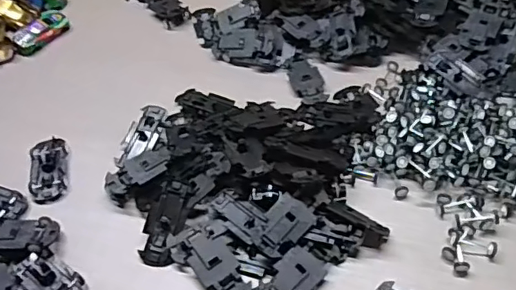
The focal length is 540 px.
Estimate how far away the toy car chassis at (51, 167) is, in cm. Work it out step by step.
Endpoints: (49, 138), (48, 204)
True span: about 5.6 cm
Span in pixels = sqrt((49 - 48)^2 + (204 - 138)^2) = 66 px
Depth = focal length * true span / span in pixels = 540 * 5.6 / 66 = 45.8 cm
